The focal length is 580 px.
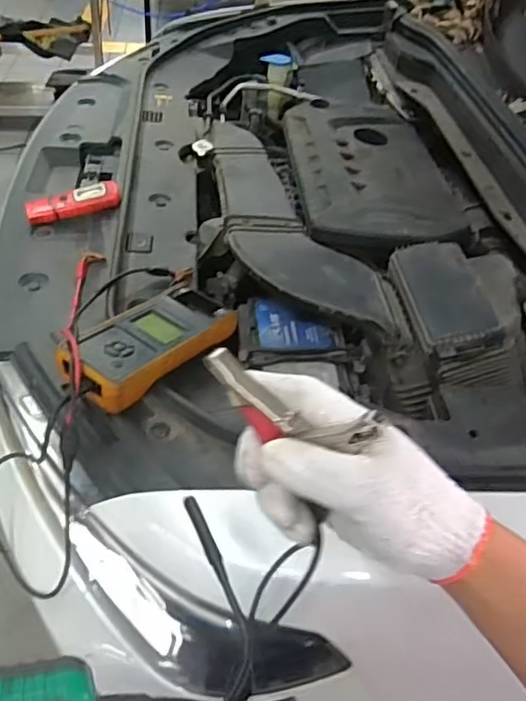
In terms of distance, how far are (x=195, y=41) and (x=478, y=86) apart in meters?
0.790

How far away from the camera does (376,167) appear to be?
52.70 inches

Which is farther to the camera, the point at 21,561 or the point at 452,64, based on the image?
the point at 452,64

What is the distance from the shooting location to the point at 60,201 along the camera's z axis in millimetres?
994

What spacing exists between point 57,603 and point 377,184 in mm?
992

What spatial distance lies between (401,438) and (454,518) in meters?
0.051

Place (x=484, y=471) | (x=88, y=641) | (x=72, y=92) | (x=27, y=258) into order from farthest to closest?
(x=72, y=92) > (x=27, y=258) > (x=88, y=641) > (x=484, y=471)

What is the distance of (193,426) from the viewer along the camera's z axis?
685 millimetres

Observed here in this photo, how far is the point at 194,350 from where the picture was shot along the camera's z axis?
0.751 metres

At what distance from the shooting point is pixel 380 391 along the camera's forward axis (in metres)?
0.910

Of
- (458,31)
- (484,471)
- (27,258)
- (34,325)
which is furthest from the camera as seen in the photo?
(458,31)

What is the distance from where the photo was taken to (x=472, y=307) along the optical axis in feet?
2.902

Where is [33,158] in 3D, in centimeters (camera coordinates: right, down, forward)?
(-47.5, -39.9, 116.8)

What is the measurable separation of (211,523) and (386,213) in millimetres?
767

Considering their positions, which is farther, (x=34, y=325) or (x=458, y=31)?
(x=458, y=31)

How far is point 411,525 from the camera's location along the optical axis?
1.058 ft

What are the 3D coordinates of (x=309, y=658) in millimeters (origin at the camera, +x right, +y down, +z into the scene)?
(43, 289, 564)

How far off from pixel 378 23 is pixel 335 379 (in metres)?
1.390

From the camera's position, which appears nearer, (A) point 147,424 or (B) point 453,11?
(A) point 147,424

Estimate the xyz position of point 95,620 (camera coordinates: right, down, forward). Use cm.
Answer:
(-20.0, 32.1, 69.8)

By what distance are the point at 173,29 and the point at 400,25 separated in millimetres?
660

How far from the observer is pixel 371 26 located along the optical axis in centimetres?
177.8

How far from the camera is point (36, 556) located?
75.3cm
